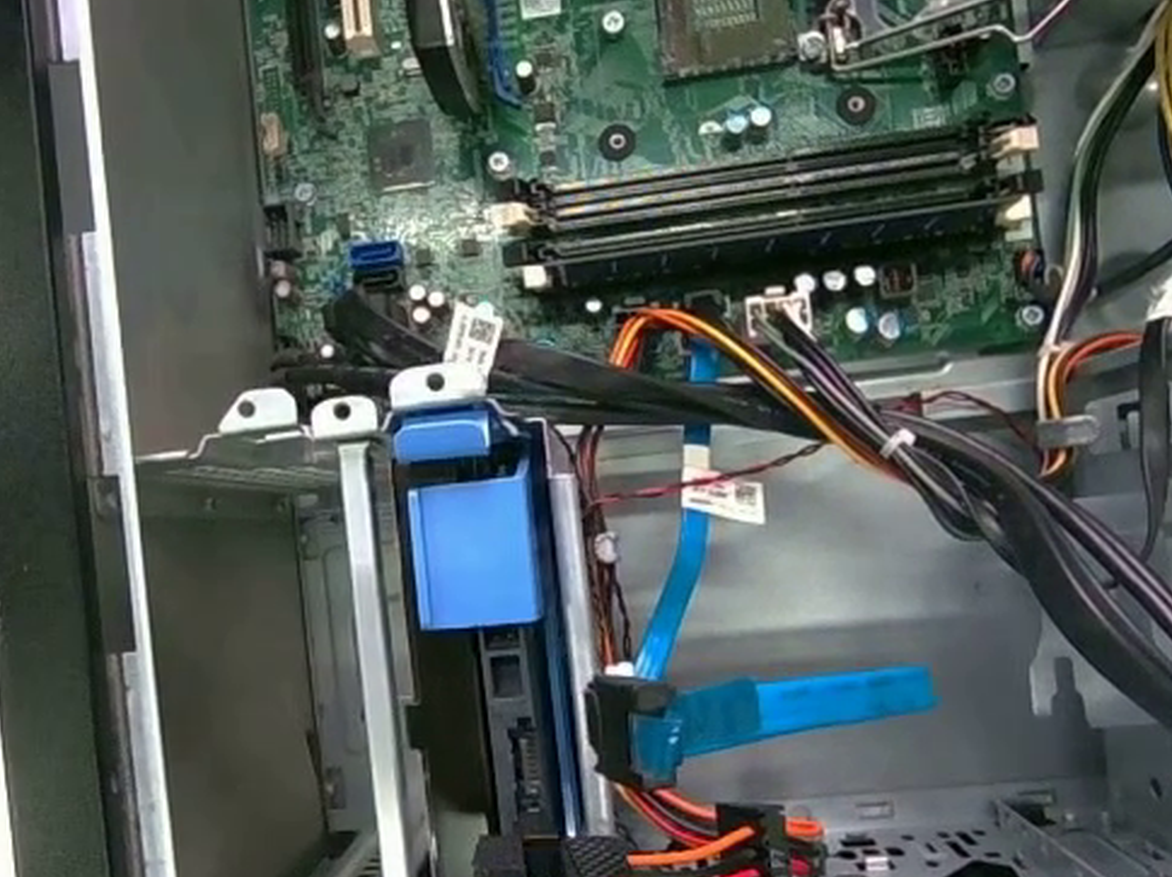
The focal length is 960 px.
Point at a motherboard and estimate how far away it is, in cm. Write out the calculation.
Location: (571, 126)
Opposite edges: (262, 141), (1033, 141)
Size in the image = 1033 - 262 = 771 px
Actual size ≈ 23.9 cm
Depth = focal length * actual size / size in the image = 960 * 23.9 / 771 = 29.8 cm
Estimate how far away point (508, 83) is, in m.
0.306
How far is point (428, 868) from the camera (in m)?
0.181
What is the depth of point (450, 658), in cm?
17.8
